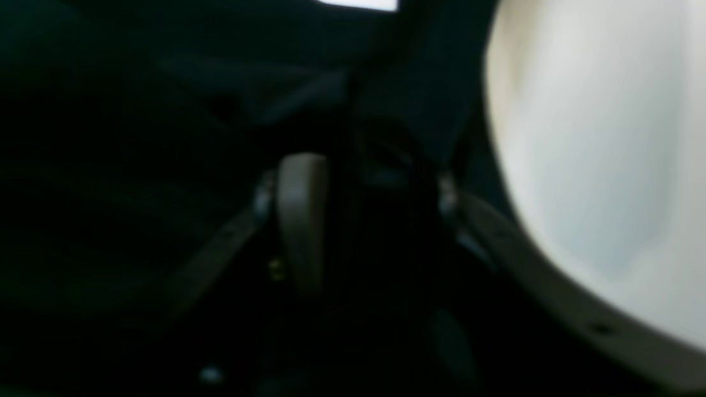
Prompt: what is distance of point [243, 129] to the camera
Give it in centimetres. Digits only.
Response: 13.1

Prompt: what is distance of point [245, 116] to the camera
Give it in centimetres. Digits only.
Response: 13.1

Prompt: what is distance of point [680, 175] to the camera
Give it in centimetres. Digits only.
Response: 15.0

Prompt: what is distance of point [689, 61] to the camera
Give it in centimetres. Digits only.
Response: 15.0

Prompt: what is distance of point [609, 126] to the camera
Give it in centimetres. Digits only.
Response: 15.1

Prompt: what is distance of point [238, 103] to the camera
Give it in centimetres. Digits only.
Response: 13.3

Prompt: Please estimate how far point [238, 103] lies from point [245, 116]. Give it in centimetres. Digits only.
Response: 0.6

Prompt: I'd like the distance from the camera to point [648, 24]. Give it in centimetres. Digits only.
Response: 14.8

